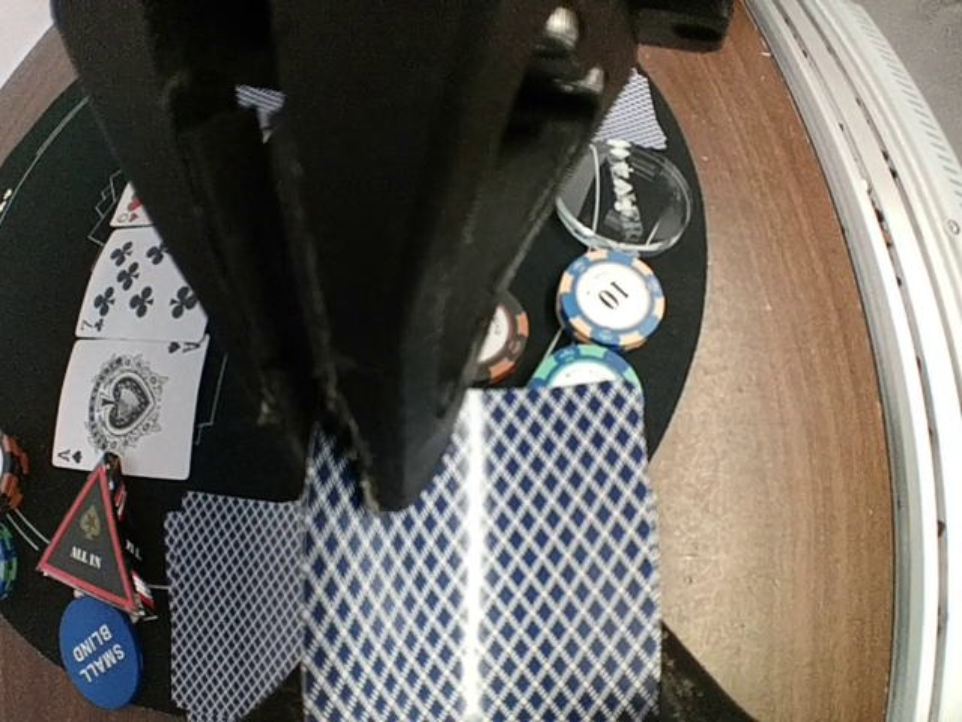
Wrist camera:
How big is the gap between the gripper tips and the card at [128, 394]? Round it. Tell me briefly. Estimated at 7in.
How big is the gap between the gripper tips and the red triangle? Round it. Tell me briefly. Estimated at 7in.
How big is the gap between the gripper tips and the blue button? Round it. Tell me briefly. Estimated at 7in.
